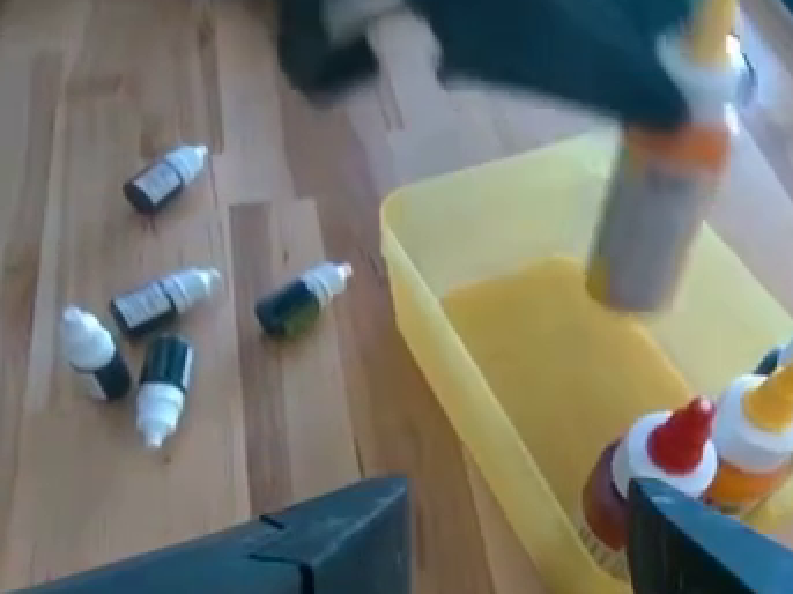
Operator: Should someone push the small red bottle at [666, 454] rightward, as the camera sees it, to bring it within the gripper's reach?
Robot: no
Operator: Would shoving the orange bottle at [759, 431] leftward bring it closer to the middle of the picture?
Robot: yes
Operator: Does the small red bottle at [666, 454] lie within pixel columns 0 to width / 2?
Robot: no
